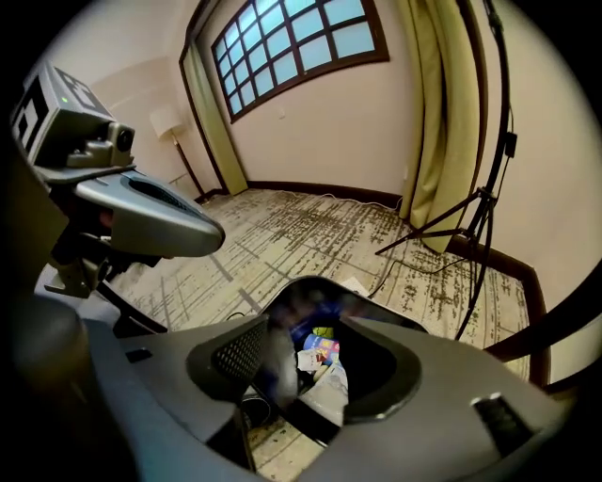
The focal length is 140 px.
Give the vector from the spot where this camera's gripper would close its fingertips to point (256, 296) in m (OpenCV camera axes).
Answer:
(-0.200, 0.183, 0.498)

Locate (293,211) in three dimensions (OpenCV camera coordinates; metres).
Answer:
(-0.066, -0.258, 1.111)

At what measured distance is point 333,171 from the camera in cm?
103.5

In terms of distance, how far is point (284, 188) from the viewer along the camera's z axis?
4.937 ft

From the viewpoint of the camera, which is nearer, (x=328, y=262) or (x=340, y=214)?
(x=328, y=262)

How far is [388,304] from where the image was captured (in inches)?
17.68

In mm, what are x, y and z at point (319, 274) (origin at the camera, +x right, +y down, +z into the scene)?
(76, 137, 623)

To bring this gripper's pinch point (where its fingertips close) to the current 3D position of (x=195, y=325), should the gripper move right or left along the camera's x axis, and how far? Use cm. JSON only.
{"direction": "left", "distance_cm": 50.3}

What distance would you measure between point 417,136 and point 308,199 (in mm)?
905

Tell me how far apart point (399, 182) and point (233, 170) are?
191.7 centimetres

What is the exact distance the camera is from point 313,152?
40.19 inches

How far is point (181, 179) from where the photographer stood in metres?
1.674

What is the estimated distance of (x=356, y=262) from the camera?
627 millimetres

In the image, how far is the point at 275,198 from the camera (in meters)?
1.421

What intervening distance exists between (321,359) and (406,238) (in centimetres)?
49.6

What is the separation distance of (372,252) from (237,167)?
196.7 cm

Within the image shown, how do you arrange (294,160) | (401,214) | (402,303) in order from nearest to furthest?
1. (402,303)
2. (401,214)
3. (294,160)

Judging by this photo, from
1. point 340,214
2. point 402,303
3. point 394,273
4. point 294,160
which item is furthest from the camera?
point 294,160

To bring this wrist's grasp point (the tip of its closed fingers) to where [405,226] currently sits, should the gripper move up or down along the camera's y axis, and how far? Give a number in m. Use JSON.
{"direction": "up", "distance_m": 0.155}

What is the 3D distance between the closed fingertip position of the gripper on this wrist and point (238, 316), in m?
0.575

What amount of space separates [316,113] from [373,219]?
2.762ft

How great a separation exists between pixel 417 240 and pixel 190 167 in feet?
9.185

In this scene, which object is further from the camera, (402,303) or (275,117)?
(275,117)

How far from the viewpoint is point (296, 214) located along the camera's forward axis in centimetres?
106.8

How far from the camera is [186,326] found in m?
0.524

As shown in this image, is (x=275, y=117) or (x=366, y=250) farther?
(x=275, y=117)

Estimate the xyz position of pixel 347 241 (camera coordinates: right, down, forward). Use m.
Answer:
(0.242, -0.012, 0.738)
